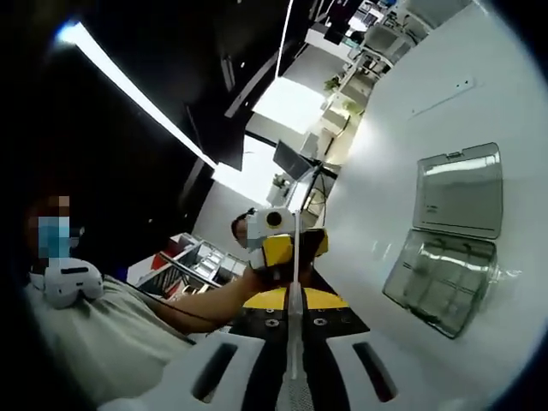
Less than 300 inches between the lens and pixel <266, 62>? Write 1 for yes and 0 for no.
1
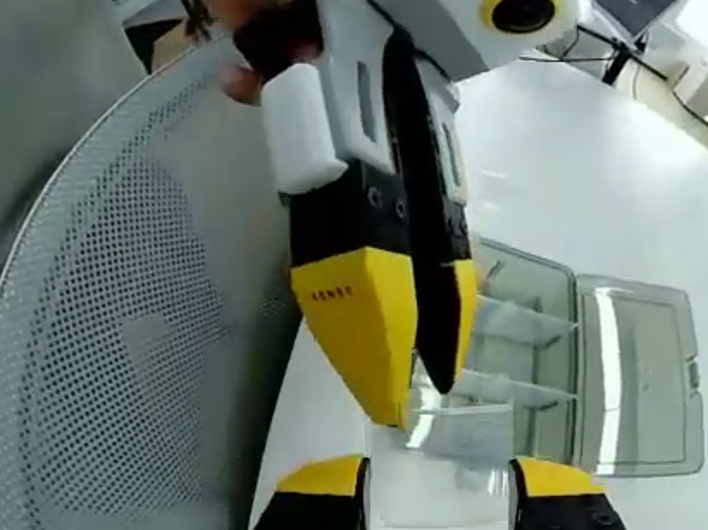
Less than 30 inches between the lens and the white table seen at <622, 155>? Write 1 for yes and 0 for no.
1
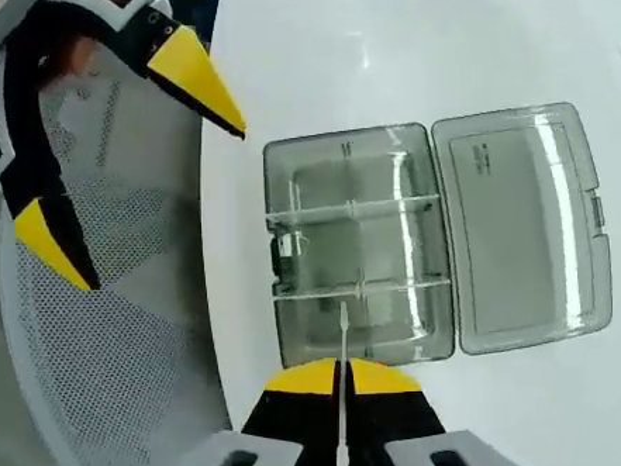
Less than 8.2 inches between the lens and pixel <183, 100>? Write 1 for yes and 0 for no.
1
